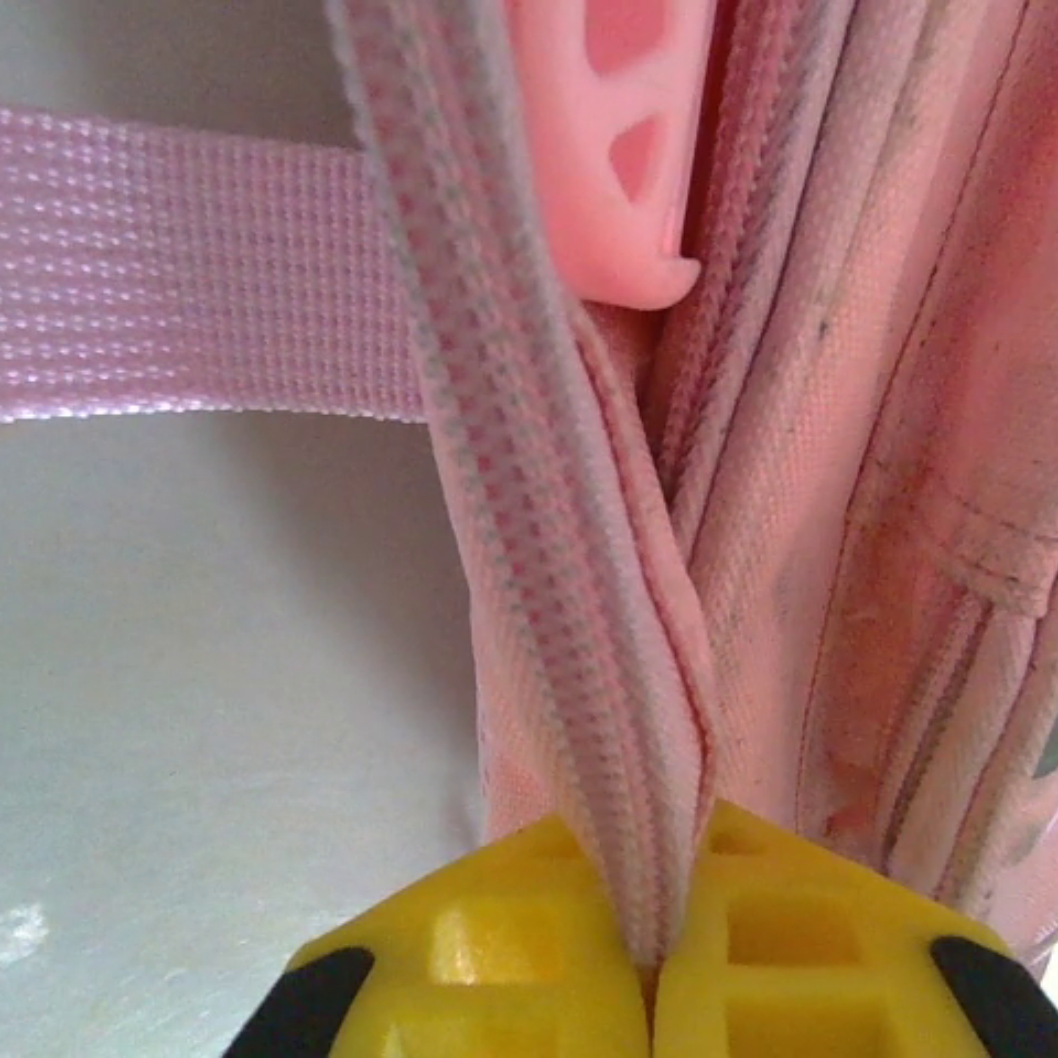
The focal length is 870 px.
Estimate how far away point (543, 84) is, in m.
0.069
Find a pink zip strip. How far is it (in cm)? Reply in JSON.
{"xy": [530, 483], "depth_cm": 7.0}
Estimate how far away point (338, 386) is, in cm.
9.5
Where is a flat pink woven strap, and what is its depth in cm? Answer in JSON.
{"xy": [153, 265], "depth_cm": 8.2}
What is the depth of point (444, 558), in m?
0.122
